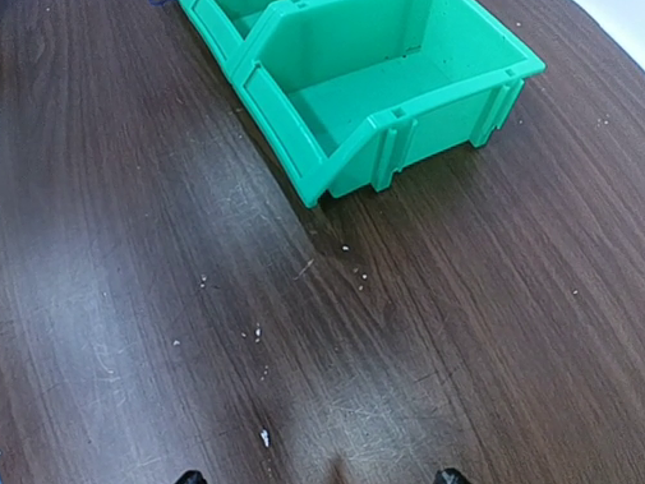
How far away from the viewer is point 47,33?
1.253 ft

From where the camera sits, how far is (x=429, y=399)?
23.2cm

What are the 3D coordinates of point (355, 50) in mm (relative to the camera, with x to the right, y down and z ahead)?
(26, -150, 317)

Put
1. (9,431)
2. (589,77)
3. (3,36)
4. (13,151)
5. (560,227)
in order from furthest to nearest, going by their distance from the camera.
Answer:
(3,36) > (589,77) > (13,151) > (560,227) > (9,431)

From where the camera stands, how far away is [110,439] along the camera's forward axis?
21.5 cm

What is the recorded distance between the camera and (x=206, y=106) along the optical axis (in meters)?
0.324

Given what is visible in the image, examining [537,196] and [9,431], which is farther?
[537,196]

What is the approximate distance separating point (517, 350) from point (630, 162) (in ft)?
0.722

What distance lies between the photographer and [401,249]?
0.896ft

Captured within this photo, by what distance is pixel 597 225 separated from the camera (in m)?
0.286

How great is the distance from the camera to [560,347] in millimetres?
246

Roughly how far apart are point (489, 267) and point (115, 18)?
43.3 centimetres

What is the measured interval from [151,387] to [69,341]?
0.217ft

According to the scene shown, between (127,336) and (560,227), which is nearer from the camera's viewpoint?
(127,336)

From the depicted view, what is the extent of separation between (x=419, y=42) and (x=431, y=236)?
0.181 m

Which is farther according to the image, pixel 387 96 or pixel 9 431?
pixel 387 96

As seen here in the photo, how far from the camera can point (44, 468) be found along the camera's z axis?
0.203 meters

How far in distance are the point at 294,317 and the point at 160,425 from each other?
10.2 centimetres

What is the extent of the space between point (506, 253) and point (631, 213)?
13.5 cm

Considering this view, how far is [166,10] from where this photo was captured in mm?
386

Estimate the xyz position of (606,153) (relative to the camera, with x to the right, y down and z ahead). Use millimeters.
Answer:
(247, -80, 318)

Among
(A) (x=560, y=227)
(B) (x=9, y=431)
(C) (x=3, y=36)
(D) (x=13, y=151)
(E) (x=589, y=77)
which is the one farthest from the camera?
(C) (x=3, y=36)

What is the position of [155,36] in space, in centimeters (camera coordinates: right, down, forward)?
(-16.0, -20.1, 36.7)
